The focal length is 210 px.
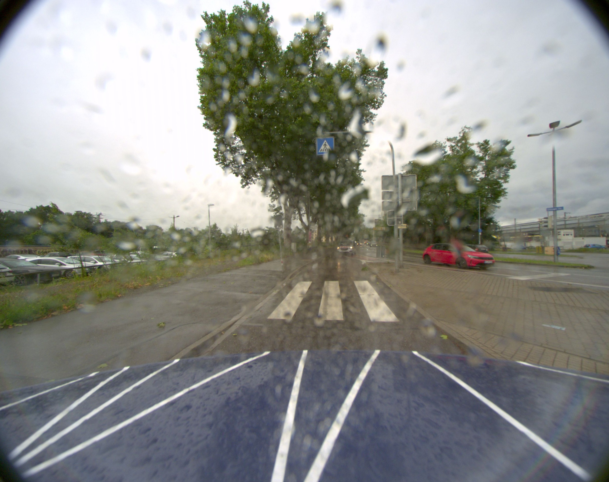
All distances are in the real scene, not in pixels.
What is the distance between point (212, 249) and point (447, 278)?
20.8m

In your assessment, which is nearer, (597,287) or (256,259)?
(597,287)

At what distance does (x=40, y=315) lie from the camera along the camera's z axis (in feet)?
13.7

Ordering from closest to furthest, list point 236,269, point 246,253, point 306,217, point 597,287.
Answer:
point 597,287
point 236,269
point 246,253
point 306,217

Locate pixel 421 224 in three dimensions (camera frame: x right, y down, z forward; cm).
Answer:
(3124, -498, 5747)

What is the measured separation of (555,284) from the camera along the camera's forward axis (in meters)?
6.65

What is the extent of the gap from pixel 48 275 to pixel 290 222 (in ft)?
61.3

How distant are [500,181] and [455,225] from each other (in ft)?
29.6

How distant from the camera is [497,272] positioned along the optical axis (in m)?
10.0

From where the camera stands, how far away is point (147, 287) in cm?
727

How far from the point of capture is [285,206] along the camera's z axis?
2425 centimetres

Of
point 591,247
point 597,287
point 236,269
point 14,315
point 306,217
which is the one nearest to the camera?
point 14,315

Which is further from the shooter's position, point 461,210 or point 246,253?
point 461,210

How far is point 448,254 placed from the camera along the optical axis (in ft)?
41.9

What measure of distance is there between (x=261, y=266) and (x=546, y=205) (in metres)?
19.3

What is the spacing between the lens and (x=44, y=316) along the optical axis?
4215 millimetres

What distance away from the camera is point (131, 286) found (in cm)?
747

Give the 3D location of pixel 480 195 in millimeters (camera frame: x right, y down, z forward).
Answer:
(27310, -7411, 33403)

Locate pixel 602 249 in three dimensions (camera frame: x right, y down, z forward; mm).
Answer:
(53794, 1180, 38783)

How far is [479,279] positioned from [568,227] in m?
88.3

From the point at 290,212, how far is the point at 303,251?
5035 millimetres

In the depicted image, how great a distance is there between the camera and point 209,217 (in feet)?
59.7
